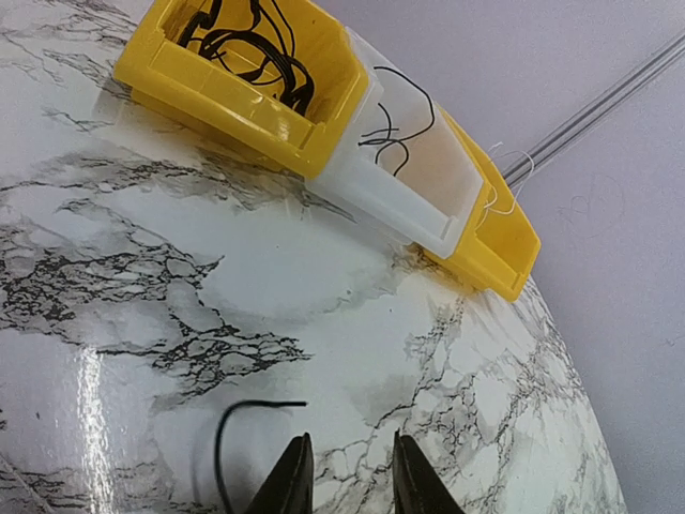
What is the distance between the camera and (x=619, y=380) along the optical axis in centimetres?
49.1

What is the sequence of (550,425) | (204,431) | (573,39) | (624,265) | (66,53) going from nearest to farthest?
1. (204,431)
2. (66,53)
3. (550,425)
4. (573,39)
5. (624,265)

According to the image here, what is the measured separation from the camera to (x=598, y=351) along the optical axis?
529 mm

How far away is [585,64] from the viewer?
19.24 inches

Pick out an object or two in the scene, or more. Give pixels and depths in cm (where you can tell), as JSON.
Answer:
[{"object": "yellow bin", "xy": [245, 102], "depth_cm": 16.0}, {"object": "translucent white bin", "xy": [417, 181]}]

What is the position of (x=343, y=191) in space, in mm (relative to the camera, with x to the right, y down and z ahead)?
(-4, -41, 201)

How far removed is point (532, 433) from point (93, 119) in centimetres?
38.2

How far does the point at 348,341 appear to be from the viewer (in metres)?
0.179

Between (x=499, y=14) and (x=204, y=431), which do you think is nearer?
(x=204, y=431)

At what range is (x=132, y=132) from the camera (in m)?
0.149

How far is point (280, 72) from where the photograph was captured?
182mm

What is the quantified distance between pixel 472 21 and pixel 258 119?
53.7 centimetres

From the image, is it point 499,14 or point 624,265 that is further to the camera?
point 624,265

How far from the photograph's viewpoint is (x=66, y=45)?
0.460 feet

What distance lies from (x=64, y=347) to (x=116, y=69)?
12.3cm

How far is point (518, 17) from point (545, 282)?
482 mm

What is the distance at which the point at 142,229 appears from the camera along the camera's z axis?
12.9 centimetres

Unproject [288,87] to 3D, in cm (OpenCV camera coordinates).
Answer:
(-3.5, -10.1, 18.8)
